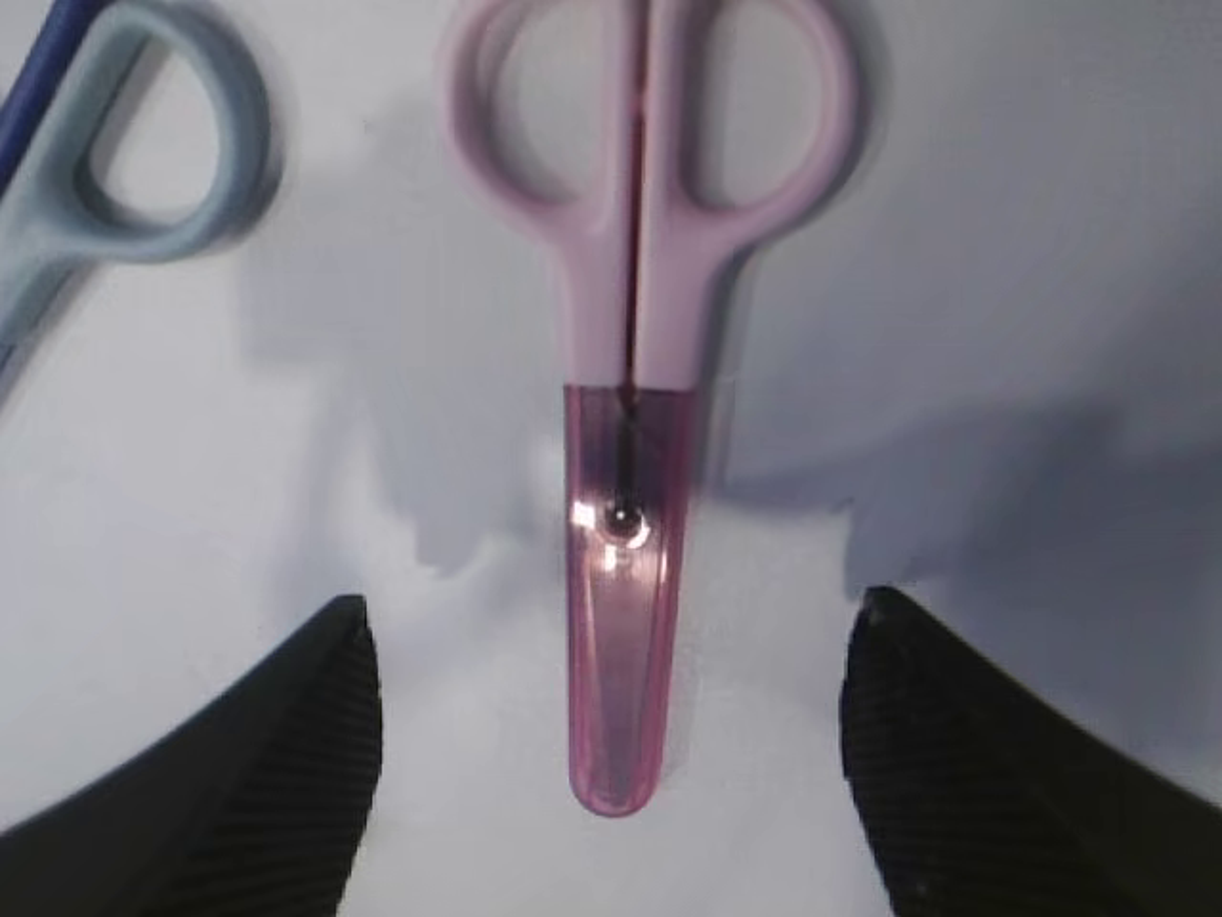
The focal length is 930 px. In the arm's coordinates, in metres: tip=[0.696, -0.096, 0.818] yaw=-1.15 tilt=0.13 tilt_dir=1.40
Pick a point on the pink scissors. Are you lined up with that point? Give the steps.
Pink scissors: at (631, 411)
Spot straight below the gripper: (614, 557)
Gap right in the picture ≈ 0.003 m
Gap up in the picture ≈ 0.023 m
Picture right, in the arm's axes = (cos(yaw), sin(yaw)) = (cos(-1.15), sin(-1.15)) = (0.408, -0.913)
Picture up, in the arm's axes = (-sin(yaw), cos(yaw)) = (0.913, 0.408)
Move = gap right · picture right + gap up · picture up = 0.003 · (0.408, -0.913) + 0.023 · (0.913, 0.408) = (0.022, 0.007) m
Target = tip + move = (0.696, -0.096) + (0.022, 0.007) = (0.718, -0.089) m
Length of the move = √(0.022² + 0.007²) = 0.023 m
Lined up (within 0.02 m)? 0.023 ≥ 0.02, so no
